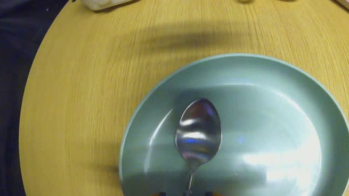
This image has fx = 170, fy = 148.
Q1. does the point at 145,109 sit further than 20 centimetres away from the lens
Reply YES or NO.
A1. NO.

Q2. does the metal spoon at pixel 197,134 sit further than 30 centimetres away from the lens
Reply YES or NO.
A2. NO.

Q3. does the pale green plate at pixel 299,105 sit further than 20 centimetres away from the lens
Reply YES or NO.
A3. NO.

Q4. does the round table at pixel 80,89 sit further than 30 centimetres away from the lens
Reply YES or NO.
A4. NO.

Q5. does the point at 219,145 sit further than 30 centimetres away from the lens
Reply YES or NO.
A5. NO.

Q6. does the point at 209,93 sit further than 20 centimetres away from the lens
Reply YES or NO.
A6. NO.

